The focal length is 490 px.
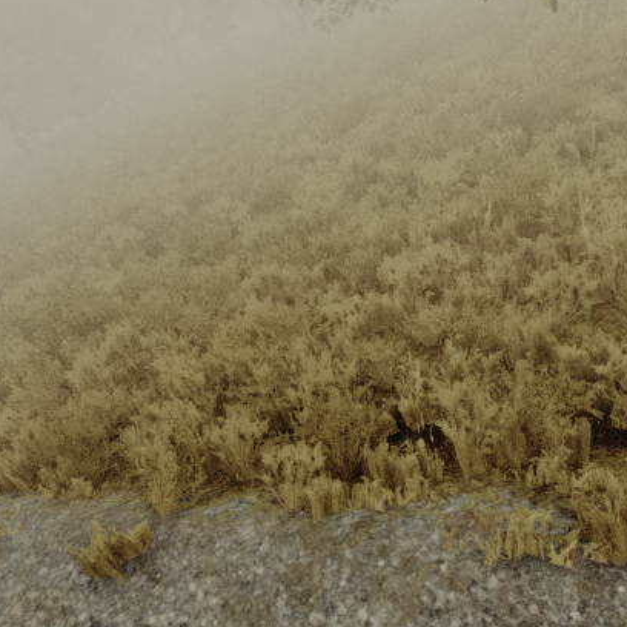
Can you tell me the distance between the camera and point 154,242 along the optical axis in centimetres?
913

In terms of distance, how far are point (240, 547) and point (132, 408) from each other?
268 centimetres

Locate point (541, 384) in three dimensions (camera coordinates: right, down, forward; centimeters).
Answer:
(141, 47, 321)

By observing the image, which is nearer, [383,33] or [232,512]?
[232,512]

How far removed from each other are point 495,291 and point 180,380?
9.71 ft

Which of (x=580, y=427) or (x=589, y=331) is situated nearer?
(x=580, y=427)

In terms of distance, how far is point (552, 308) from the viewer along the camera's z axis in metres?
4.22

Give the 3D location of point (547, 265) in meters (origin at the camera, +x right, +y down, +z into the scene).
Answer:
(2.12, -0.40, 4.85)

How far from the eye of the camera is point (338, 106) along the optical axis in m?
10.7

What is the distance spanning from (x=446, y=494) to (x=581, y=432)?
0.93 metres

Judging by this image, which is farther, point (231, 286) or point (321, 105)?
point (321, 105)

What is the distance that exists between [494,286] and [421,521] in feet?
8.63

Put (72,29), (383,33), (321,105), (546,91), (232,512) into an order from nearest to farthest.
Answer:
(232,512), (546,91), (321,105), (383,33), (72,29)

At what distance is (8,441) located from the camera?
515 cm

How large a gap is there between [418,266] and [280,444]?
2.35 m

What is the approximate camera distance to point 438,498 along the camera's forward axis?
115 inches

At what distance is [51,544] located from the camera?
317 centimetres

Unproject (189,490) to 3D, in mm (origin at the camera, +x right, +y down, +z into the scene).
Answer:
(-983, 1413, 3675)

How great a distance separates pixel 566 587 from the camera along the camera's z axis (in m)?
2.11

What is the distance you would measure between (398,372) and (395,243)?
2015 mm

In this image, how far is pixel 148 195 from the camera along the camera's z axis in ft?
36.4

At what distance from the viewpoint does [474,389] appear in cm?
338

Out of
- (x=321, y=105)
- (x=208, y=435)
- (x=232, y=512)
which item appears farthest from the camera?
(x=321, y=105)
